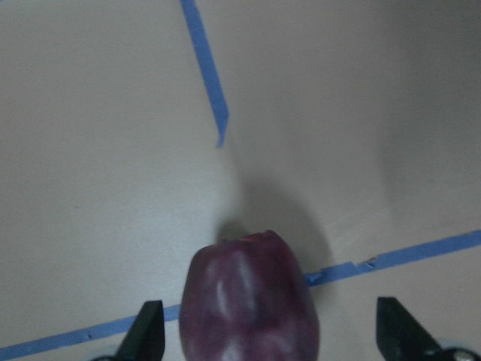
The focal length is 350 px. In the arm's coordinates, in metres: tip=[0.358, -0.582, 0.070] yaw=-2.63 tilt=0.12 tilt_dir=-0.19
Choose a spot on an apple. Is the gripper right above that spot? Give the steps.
Apple: pixel (248, 300)
Spot straight below the gripper: (268, 297)
Error right in the image ≈ -0.010 m
Error up in the image ≈ -0.001 m
Image right, in the arm's axes = (cos(yaw), sin(yaw)) = (cos(-2.63), sin(-2.63)) = (-0.872, -0.490)
Image up, in the arm's axes = (-sin(yaw), cos(yaw)) = (0.490, -0.872)
Move = error right × image right + error up × image up = -0.010 × (-0.872, -0.490) + (-0.001) × (0.490, -0.872) = (0.008, 0.006) m
Target = tip + move = (0.358, -0.582) + (0.008, 0.006) = (0.366, -0.576) m
Length of the move = √(0.008² + 0.006²) = 0.010 m
Lined up (within 0.02 m)? 0.010 < 0.02, so yes
